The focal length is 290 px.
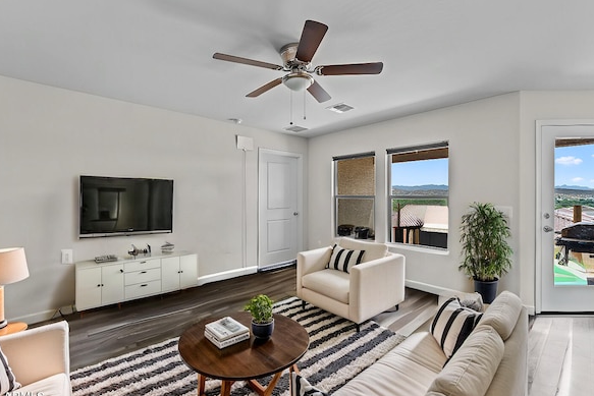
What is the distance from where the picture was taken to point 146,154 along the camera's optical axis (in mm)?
3893

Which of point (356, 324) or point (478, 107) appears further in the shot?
point (478, 107)

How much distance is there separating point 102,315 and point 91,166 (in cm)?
171

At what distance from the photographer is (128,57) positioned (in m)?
2.52

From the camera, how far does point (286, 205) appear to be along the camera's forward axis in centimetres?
562

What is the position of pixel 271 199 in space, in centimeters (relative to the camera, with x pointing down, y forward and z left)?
(2, 535, 46)

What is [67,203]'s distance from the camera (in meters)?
3.32

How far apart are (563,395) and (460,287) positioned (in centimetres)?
178

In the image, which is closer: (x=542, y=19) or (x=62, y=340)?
(x=62, y=340)

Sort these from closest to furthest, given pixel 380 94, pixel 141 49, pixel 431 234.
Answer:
pixel 141 49
pixel 380 94
pixel 431 234

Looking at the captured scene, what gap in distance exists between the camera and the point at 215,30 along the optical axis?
6.92 feet

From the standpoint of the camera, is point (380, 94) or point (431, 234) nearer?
point (380, 94)

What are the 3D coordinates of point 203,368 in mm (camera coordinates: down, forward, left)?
(931, 1593, 512)

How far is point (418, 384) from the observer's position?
56.6 inches

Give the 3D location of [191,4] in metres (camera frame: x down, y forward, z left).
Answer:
(-1.21, 1.84, 0.66)

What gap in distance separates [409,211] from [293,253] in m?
2.37

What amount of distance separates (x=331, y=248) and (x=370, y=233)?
1.54m

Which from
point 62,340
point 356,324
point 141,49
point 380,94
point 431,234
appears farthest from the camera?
point 431,234

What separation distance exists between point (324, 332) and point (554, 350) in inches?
77.7

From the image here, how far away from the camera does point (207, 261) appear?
4418 mm

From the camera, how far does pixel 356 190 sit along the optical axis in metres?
5.21

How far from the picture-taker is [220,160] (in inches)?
182

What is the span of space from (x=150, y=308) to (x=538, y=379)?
3.70 m
